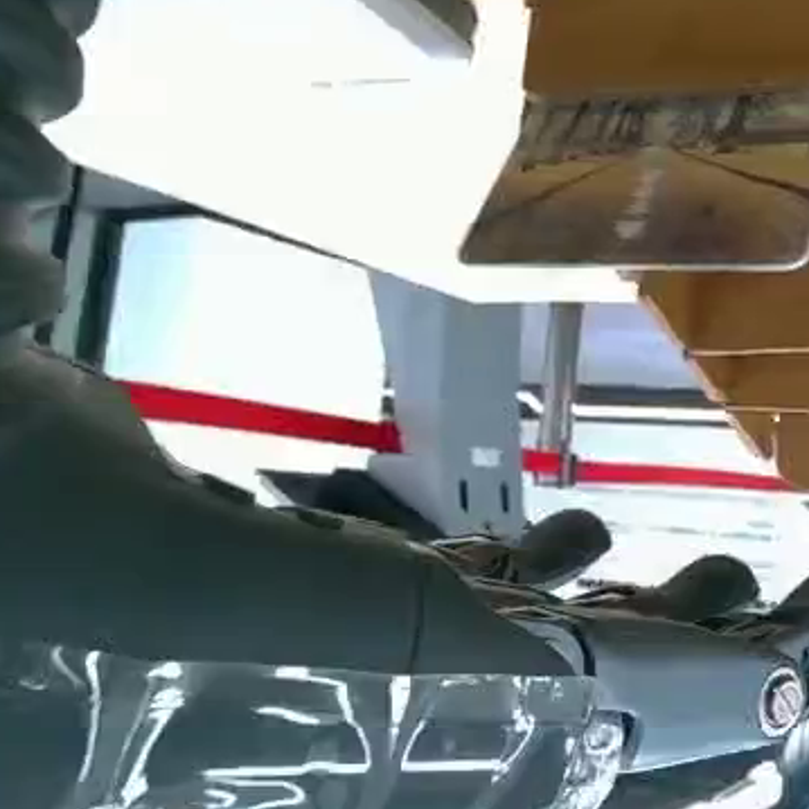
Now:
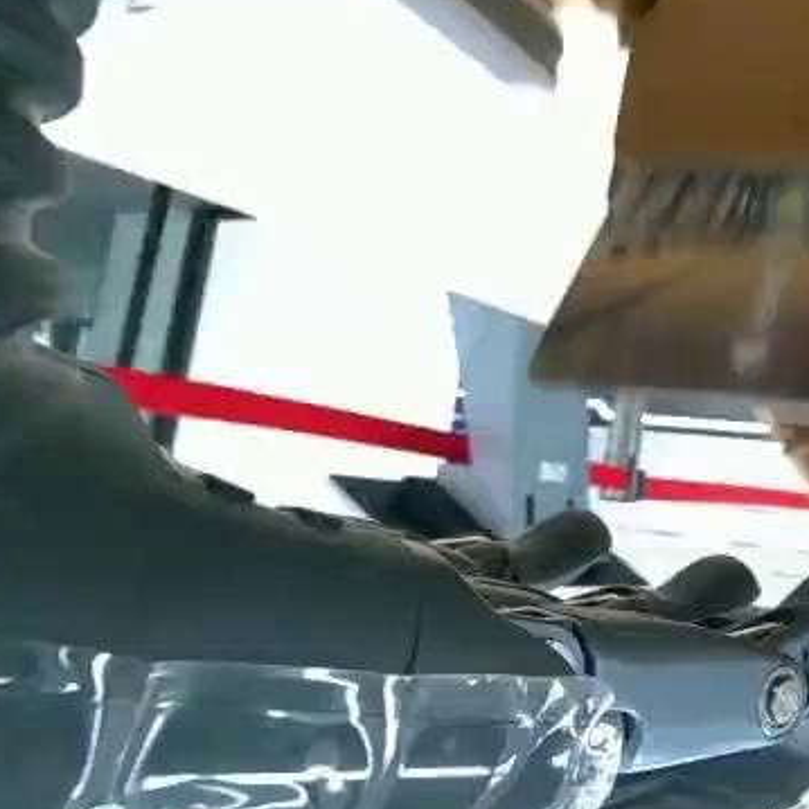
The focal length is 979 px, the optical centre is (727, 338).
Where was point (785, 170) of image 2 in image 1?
[657, 94]
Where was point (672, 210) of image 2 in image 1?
[570, 131]
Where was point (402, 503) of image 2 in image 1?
[332, 494]
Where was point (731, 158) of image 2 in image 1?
[614, 86]
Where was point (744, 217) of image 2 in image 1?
[627, 134]
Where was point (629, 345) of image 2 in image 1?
[537, 230]
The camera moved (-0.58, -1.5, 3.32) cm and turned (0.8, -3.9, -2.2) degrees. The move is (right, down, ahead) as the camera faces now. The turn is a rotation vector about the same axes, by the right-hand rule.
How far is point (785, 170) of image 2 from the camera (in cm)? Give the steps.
Same point in image 1: (657, 94)
Lens distortion: small
With the camera's turn undone = (657, 94) rotated by (-0.8, 3.9, 2.2) degrees = (733, 108)
Shift in y = 108 - 170 = -62 px
Pixels from centre = 108 - 338 = -230 px
Depth = (focal length * move down - pixels from centre * move ahead) / shift = (979 * (-1.5) - (-230) * 3.32) / (-62) = (-1468.5 - (-763.6)) / (-62) = -704.9 / (-62) = 11.4 cm
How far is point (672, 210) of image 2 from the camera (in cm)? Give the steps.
Same point in image 1: (570, 131)
Lens distortion: small
With the camera's turn undone = (570, 131) rotated by (-0.8, 3.9, 2.2) degrees = (646, 142)
Shift in y = 142 - 210 = -68 px
Pixels from centre = 142 - 338 = -196 px
Depth = (focal length * move down - pixels from centre * move ahead) / shift = (979 * (-1.5) - (-196) * 3.32) / (-68) = (-1468.5 - (-650.72)) / (-68) = -817.78 / (-68) = 12.0 cm
